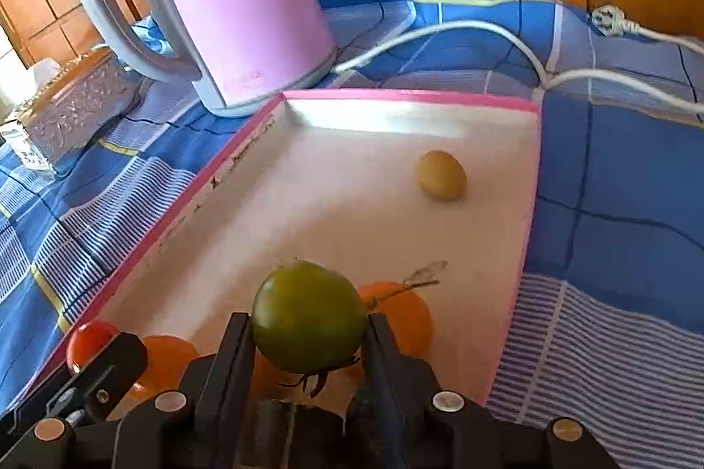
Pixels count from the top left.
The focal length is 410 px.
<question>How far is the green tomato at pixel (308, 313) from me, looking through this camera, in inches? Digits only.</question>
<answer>4.1</answer>
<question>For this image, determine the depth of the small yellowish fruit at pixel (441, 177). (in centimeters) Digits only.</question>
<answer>20.1</answer>
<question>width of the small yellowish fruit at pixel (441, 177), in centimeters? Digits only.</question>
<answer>2.7</answer>
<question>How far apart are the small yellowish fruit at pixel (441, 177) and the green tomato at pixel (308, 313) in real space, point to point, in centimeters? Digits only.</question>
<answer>12.7</answer>
